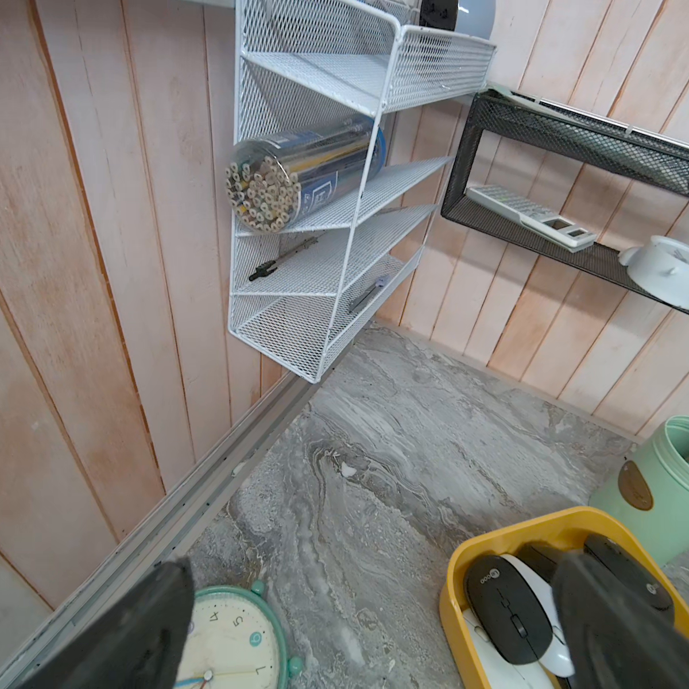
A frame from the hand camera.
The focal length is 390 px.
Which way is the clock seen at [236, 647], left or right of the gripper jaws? left
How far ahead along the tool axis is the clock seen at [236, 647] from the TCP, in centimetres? 12.7 centimetres
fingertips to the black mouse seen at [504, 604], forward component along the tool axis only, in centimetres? 16.2 centimetres
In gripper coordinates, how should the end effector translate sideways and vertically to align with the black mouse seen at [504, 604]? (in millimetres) 124 millimetres right; 276 millimetres down
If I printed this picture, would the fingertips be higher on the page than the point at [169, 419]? no
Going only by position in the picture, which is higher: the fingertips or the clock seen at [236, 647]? the fingertips
